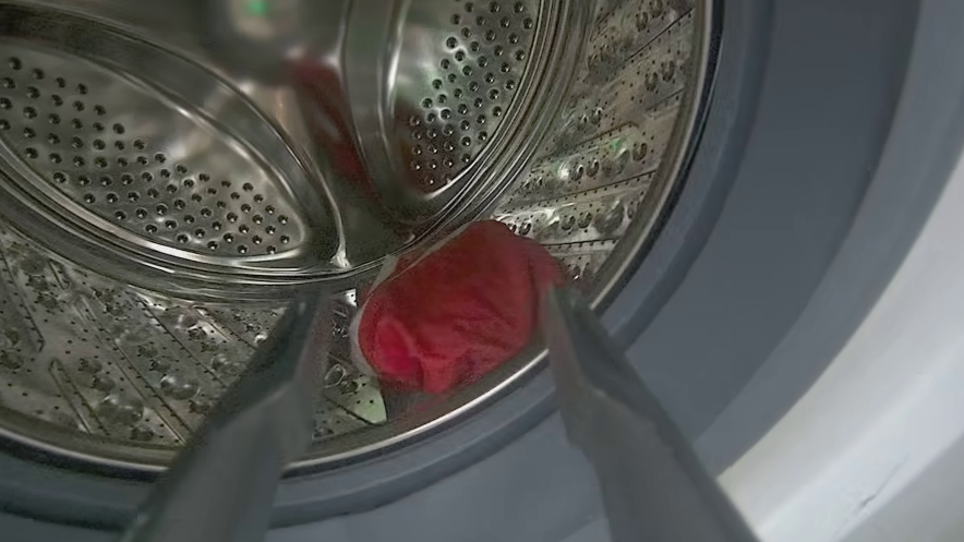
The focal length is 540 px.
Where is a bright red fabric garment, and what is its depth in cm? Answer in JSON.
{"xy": [462, 327], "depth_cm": 35.9}
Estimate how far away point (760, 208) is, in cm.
17.0
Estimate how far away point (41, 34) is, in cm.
37.6
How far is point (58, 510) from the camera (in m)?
0.19
